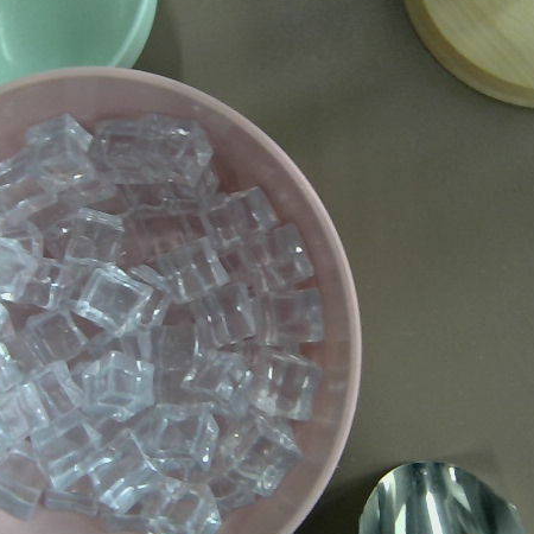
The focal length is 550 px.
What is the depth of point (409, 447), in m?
0.276
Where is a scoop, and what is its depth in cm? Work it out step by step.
Pixel: (425, 501)
Edge pixels: (367, 501), (508, 501)
Size in pixels = 508 - 367 = 141 px
Real size ≈ 6.5 cm
Distance = focal length · real size / size in pixels = 550 · 6.5 / 141 = 25.4 cm
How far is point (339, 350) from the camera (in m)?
0.211
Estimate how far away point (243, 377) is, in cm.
23.5
